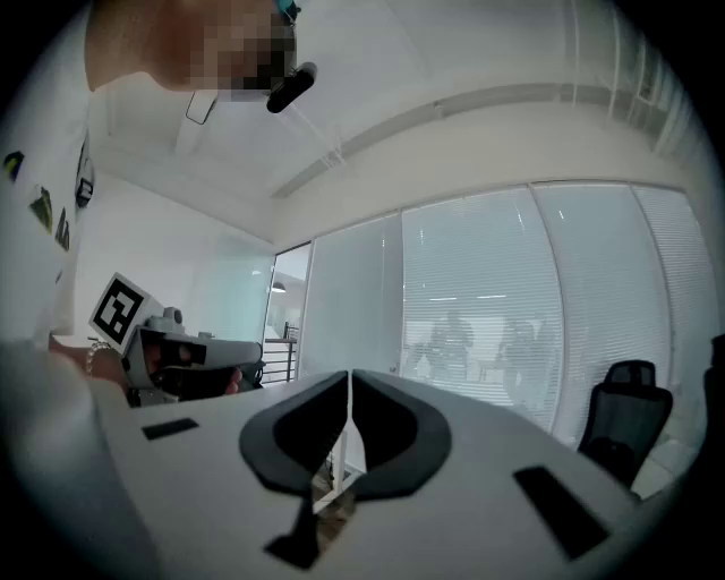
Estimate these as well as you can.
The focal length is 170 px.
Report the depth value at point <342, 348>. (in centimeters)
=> roughly 154.2 centimeters
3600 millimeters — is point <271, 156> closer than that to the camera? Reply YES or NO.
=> YES
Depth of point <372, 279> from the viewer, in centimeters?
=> roughly 151.8 centimeters
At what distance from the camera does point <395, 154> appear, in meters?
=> roughly 1.630 meters
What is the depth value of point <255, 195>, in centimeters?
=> roughly 244.3 centimeters
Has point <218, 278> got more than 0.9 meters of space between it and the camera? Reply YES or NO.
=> YES
